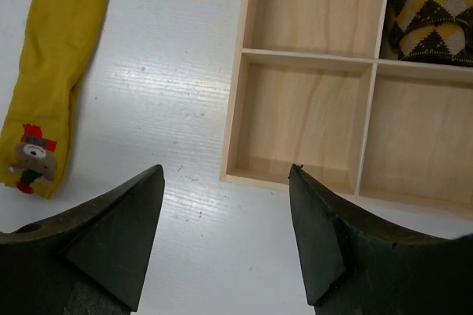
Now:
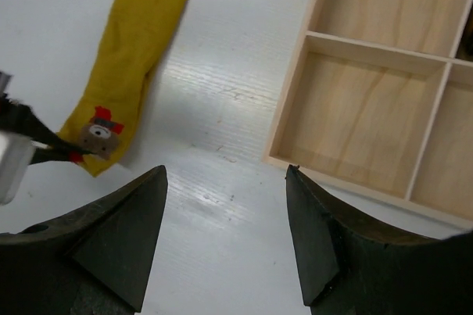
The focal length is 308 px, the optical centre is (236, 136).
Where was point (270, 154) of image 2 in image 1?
[227, 170]
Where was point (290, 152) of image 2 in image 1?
[247, 163]
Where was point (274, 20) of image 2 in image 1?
[211, 35]
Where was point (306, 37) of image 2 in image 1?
[243, 54]
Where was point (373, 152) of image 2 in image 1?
[323, 150]
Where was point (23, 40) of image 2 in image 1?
out of view
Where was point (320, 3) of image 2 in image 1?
[251, 16]
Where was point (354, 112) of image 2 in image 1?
[301, 116]
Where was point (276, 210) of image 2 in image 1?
[244, 219]
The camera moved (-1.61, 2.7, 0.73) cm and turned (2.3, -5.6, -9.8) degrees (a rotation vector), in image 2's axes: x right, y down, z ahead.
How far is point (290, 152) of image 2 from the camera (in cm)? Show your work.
Match in image 1: (247, 163)
Lens distortion: small
Without the rotation = (247, 163) rotated by (-2.3, 5.6, 9.8) degrees = (271, 180)
Shift in y = 180 - 152 = 28 px
Pixels from centre = 180 - 136 = 44 px
Depth = (focal length * move down - pixels from centre * move ahead) / shift = (308 * 2.7 - 44 * 0.73) / 28 = (831.6 - 32.12) / 28 = 799.48 / 28 = 28.6 cm
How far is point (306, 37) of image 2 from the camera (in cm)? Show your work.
Match in image 1: (243, 54)
Lens distortion: small
Without the rotation = (243, 54) rotated by (-2.3, 5.6, 9.8) degrees = (286, 71)
Shift in y = 71 - 37 = 34 px
Pixels from centre = 71 - 136 = -65 px
Depth = (focal length * move down - pixels from centre * move ahead) / shift = (308 * 2.7 - (-65) * 0.73) / 34 = (831.6 - (-47.45)) / 34 = 879.05 / 34 = 25.9 cm
